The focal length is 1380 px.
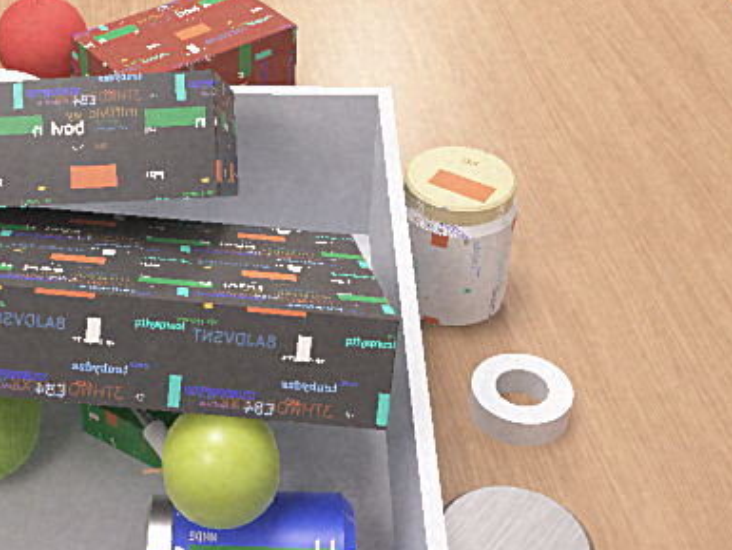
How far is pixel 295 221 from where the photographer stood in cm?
97.6

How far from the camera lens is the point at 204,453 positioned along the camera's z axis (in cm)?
64.0

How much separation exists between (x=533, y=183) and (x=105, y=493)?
0.42 metres

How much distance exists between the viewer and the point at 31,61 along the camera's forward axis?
107.8cm

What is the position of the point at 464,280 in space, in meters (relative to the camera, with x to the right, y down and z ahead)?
(0.062, 0.003, 0.889)

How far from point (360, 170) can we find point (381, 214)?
77 millimetres

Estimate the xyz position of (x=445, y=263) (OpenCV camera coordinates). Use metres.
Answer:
(0.049, -0.007, 0.880)

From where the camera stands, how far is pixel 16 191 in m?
0.72

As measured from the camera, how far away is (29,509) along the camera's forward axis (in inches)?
30.49

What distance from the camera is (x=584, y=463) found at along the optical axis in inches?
32.93

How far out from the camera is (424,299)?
90.4 cm

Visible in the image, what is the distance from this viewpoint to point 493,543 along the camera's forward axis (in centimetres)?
74.1
